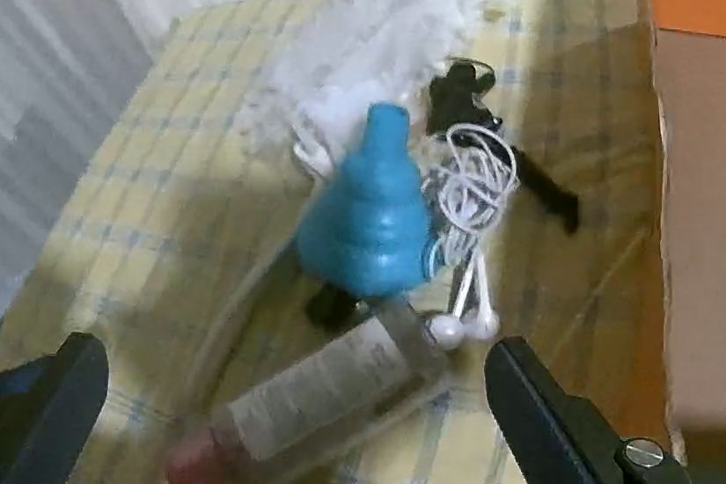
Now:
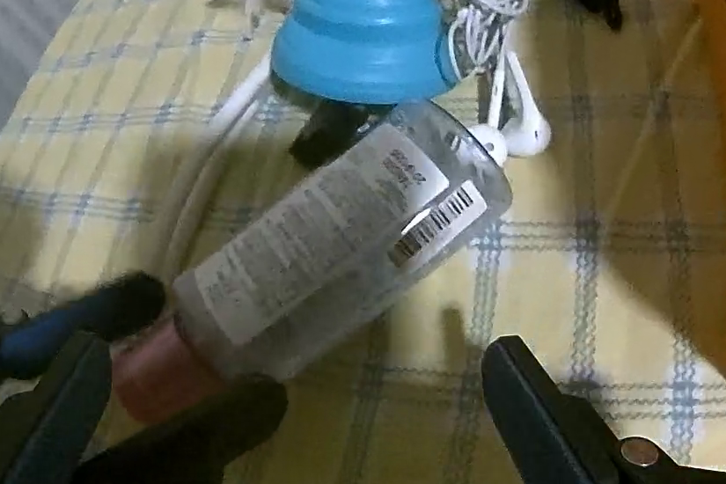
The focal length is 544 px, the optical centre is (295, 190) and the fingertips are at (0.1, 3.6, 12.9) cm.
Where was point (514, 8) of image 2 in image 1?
[487, 223]
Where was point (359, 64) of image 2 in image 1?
[361, 265]
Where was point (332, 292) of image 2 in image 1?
[325, 432]
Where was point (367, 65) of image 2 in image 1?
[367, 266]
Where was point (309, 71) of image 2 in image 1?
[322, 263]
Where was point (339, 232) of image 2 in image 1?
[332, 396]
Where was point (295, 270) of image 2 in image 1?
[301, 416]
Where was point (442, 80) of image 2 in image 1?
[423, 277]
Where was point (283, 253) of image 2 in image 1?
[293, 404]
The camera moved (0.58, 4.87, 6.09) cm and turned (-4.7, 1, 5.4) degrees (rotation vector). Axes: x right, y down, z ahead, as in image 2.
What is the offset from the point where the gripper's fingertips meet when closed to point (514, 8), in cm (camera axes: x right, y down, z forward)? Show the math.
Same point in image 1: (487, 223)
Lens distortion: too large to triangulate
Depth ≈ 16.3 cm
Right of the camera ≈ 7.3 cm
Down from the camera ≈ -6.0 cm
From the fingertips = (right, down, depth) - fingertips = (7.3, -6.0, 16.3) - (0.1, 3.6, 12.9) = (7.2, -9.6, 3.4) cm
Is that point where the fingertips would close? no
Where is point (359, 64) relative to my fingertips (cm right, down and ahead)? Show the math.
Same point in image 1: (361, 265)
Lens distortion: small
With the camera's turn undone = (361, 265) rotated by (4.7, -1, -5.4) degrees = (356, 214)
Parallax in y = 214 - 64 = 150 px
Pixels from centre = 214 - 190 = 24 px
Depth = (focal length · move down - pixels from centre · move ahead) / parallax = (544 · 4.87 - 24 · 6.09) / 150 = (2649.28 - 146.16) / 150 = 2503.12 / 150 = 16.7 cm
Right of the camera = (x - centre x) · depth / focal length = (359 - 295) · 16.7 / 544 = 2.0 cm
Down from the camera = (y - centre y) · depth / focal length = (64 - 190) · 16.7 / 544 = -3.9 cm
From the fingertips = (right, down, depth) - fingertips = (2.0, -3.9, 16.7) - (0.1, 3.6, 12.9) = (1.9, -7.5, 3.8) cm
Is that point where the fingertips would close? no
